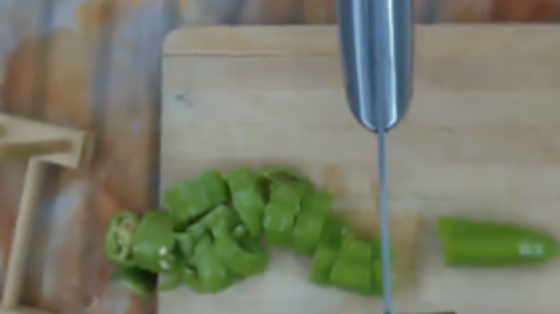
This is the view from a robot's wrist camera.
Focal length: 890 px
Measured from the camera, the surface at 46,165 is 58.5 cm away.
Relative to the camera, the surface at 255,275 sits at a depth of 53.0 cm.
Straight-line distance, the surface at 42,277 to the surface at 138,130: 10.9 cm.
